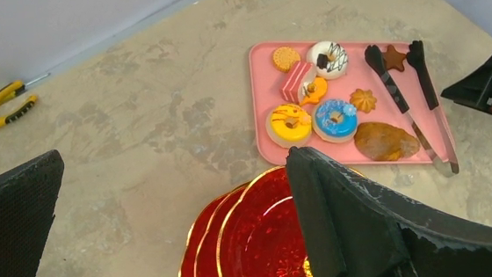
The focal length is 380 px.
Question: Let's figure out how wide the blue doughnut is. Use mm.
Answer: About 66 mm, judging by the image.

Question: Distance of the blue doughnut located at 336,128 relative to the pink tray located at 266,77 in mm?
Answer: ~139 mm

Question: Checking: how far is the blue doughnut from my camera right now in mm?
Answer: Somewhere near 581 mm.

